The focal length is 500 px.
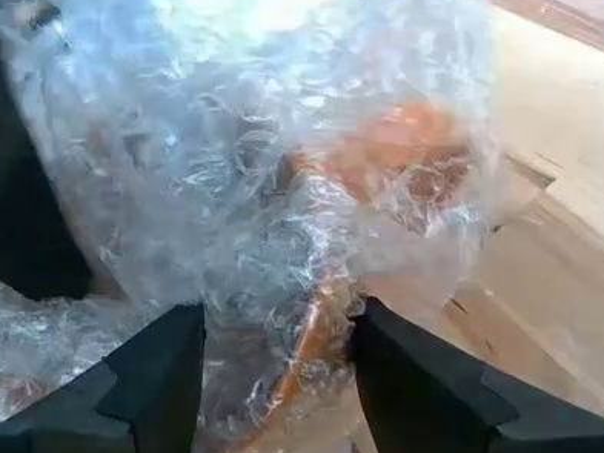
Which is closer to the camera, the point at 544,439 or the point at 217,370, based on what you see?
the point at 544,439

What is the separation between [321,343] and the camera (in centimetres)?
9.7

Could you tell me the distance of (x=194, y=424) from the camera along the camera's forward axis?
8.6 cm

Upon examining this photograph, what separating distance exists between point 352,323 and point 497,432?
4.3 cm

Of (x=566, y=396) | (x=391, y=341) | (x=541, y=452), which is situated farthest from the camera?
(x=566, y=396)

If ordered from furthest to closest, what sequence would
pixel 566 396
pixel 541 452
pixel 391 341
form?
pixel 566 396
pixel 391 341
pixel 541 452

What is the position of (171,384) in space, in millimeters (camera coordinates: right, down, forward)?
(-19, 23, 69)

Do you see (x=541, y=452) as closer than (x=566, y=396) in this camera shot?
Yes

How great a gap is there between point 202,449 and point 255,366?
19mm

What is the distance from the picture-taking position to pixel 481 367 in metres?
0.08

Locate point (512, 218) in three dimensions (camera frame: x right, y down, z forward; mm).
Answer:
(65, -2, 165)

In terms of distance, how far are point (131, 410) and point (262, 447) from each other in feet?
0.16

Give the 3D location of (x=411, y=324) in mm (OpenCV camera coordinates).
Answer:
(19, 18, 93)

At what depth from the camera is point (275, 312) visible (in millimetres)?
97

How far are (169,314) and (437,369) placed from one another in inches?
1.96

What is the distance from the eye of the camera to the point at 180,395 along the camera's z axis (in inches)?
2.91

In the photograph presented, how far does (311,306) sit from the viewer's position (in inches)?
3.74

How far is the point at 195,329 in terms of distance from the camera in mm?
87

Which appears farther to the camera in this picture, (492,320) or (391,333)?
(492,320)

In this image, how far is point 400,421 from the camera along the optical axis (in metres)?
0.08

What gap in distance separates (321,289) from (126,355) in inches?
1.52

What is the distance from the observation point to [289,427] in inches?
3.98
